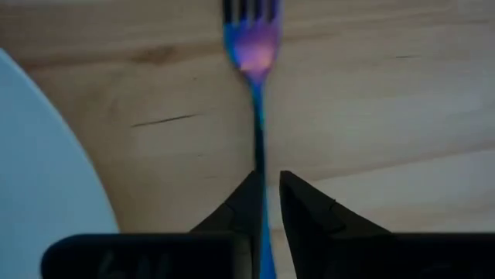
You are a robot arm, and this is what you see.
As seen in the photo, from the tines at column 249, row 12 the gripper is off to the right.
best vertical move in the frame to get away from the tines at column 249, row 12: down
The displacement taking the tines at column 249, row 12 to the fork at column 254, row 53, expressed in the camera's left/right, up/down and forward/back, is 0.2 centimetres to the right, 1.5 centimetres down and 0.3 centimetres forward.
